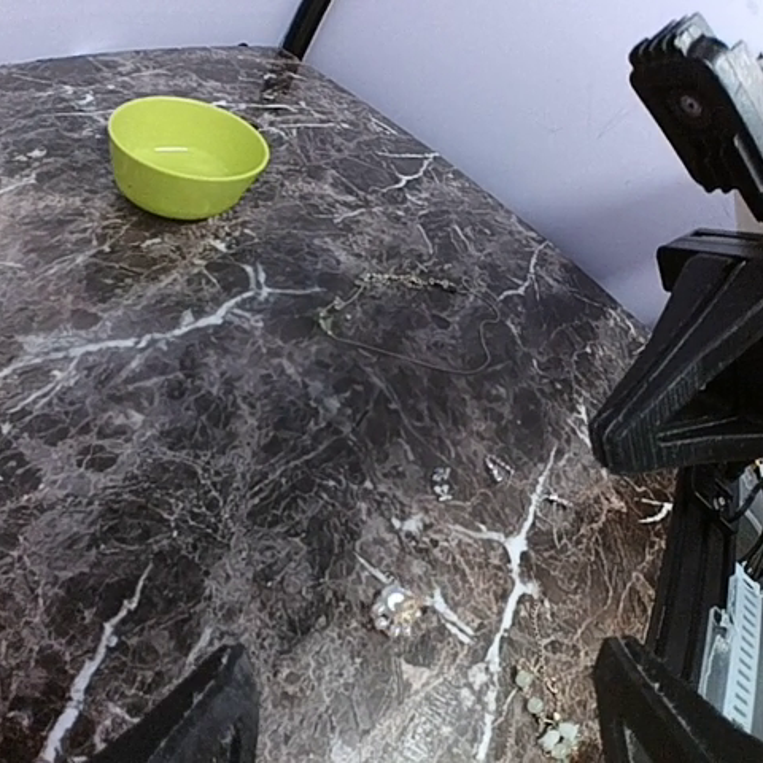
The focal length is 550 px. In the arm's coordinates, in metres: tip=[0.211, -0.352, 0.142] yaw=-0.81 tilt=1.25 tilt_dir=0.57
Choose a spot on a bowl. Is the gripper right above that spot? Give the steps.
Bowl: pixel (186, 158)
Spot straight below the gripper: (262, 738)
Offset right in the image ≈ -0.136 m
Offset up in the image ≈ 0.344 m
Image right, in the arm's axes = (cos(yaw), sin(yaw)) = (cos(-0.81), sin(-0.81)) = (0.689, -0.724)
Image up, in the arm's axes = (-sin(yaw), cos(yaw)) = (0.724, 0.689)
Move = offset right × image right + offset up × image up = -0.136 × (0.689, -0.724) + 0.344 × (0.724, 0.689) = (0.155, 0.335) m
Target = tip + move = (0.211, -0.352) + (0.155, 0.335) = (0.366, -0.017) m
Distance to move = √(0.155² + 0.335²) = 0.369 m
Lined up (within 0.02 m)? 0.369 ≥ 0.02, so no
